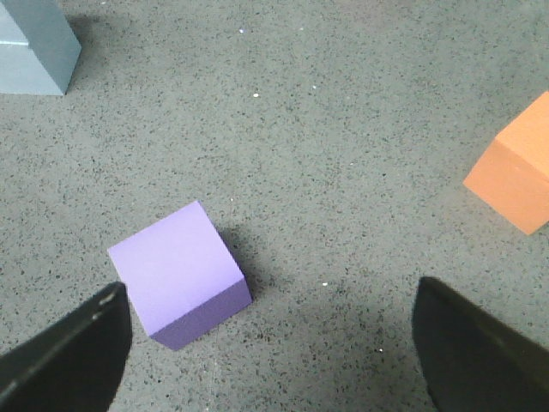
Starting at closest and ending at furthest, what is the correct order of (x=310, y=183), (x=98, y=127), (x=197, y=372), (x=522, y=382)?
1. (x=522, y=382)
2. (x=197, y=372)
3. (x=310, y=183)
4. (x=98, y=127)

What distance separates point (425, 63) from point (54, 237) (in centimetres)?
34.8

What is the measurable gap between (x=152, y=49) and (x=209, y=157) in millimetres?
138

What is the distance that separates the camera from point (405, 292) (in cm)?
29.5

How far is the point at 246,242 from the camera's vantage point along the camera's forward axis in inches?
12.43

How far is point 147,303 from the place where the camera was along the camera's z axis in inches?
9.38

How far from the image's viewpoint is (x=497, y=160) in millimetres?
288

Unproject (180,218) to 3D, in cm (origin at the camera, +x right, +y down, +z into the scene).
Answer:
(-5.6, 1.4, 26.1)

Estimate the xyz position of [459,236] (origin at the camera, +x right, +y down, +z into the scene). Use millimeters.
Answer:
(138, 30, 312)

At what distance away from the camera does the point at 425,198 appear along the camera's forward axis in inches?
12.87

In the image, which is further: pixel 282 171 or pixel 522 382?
pixel 282 171

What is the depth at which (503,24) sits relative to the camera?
16.08 inches

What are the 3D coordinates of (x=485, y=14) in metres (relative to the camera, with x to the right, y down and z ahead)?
(0.209, -0.177, 0.415)

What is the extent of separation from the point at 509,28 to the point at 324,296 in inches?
12.50

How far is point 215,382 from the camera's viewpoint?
0.273 meters

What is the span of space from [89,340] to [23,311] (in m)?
0.251

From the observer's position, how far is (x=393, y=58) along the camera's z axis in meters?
0.393

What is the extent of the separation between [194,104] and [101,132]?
8.3 cm

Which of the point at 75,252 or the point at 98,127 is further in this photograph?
the point at 98,127

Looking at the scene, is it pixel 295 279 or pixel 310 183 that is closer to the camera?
pixel 295 279

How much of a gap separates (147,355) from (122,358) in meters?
0.190

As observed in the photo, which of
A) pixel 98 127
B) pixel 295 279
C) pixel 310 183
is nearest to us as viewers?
pixel 295 279

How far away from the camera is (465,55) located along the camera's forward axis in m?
0.392
